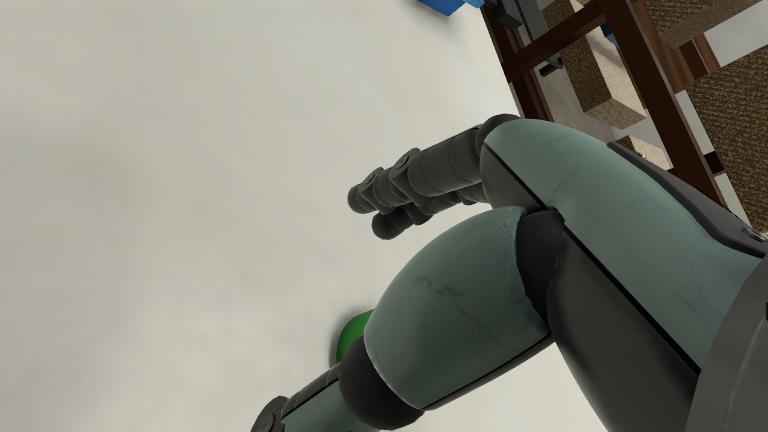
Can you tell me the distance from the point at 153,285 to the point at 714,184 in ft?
3.49

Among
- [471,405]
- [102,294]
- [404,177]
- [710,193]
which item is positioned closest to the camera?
[404,177]

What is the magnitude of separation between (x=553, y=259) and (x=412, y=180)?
76mm

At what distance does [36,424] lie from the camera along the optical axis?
0.19 metres

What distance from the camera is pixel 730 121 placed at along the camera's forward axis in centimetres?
108.0

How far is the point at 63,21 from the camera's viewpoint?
0.852 feet

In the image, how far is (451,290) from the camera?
7.9cm

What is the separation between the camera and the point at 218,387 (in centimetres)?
24.4

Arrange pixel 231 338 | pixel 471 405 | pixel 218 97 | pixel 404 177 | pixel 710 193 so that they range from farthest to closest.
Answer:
pixel 710 193 → pixel 471 405 → pixel 218 97 → pixel 231 338 → pixel 404 177

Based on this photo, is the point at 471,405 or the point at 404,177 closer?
the point at 404,177

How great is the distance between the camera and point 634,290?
0.198ft

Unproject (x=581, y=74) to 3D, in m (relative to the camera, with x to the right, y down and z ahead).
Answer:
(0.597, -0.428, 1.512)

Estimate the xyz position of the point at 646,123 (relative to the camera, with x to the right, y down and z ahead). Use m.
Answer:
(2.020, -0.712, 3.849)

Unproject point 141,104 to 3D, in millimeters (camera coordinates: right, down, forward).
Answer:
(-132, -61, 273)

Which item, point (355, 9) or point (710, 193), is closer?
point (355, 9)

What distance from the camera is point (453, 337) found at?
3.12 inches

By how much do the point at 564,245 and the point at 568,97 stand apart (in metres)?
3.79

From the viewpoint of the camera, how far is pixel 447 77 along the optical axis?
0.55 meters

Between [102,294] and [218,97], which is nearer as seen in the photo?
[102,294]

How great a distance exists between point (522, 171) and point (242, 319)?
0.21 meters

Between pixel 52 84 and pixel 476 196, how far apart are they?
218 mm

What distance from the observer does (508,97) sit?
2.125 ft
